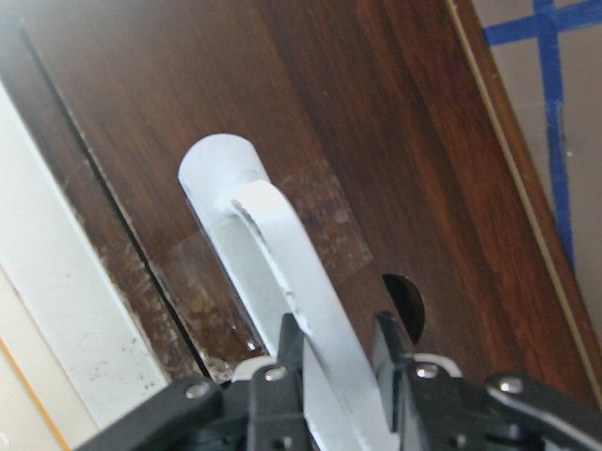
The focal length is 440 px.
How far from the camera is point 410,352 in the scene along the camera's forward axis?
0.121 meters

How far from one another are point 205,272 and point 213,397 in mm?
67

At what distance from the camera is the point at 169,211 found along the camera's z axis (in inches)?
6.40

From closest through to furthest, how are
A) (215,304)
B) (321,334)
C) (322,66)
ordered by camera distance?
(321,334)
(215,304)
(322,66)

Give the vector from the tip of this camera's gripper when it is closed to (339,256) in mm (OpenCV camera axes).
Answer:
(2, -24, 30)

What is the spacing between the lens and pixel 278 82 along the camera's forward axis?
7.10 inches

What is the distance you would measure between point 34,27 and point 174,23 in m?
0.046

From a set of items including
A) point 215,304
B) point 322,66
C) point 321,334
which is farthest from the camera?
point 322,66

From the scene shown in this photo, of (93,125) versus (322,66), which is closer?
(93,125)

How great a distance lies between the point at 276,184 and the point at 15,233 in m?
0.093

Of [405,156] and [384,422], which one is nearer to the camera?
[384,422]

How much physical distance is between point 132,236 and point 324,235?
75 mm

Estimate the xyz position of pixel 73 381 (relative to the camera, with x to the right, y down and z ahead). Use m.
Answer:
(-0.083, 0.056, 0.155)

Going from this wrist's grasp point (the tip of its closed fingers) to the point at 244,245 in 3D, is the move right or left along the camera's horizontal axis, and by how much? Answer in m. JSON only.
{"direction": "left", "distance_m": 0.035}

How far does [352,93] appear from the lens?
0.634ft

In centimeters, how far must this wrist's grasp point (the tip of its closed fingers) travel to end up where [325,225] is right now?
4.7

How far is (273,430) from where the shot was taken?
80 millimetres

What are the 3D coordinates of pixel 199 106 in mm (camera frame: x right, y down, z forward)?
(-41, -45, 168)

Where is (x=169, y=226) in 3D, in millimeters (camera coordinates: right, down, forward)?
(-51, 1, 163)

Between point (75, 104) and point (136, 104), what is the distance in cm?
2.0

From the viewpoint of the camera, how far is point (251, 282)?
0.161 meters

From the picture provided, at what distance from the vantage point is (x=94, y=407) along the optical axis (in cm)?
15.7

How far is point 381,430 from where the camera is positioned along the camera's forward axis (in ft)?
0.490

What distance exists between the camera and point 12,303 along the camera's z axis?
0.487ft

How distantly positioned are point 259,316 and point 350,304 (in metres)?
0.045

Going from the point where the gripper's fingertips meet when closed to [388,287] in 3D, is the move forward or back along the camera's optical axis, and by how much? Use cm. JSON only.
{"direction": "forward", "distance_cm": 3.9}

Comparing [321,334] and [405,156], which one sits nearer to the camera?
[321,334]
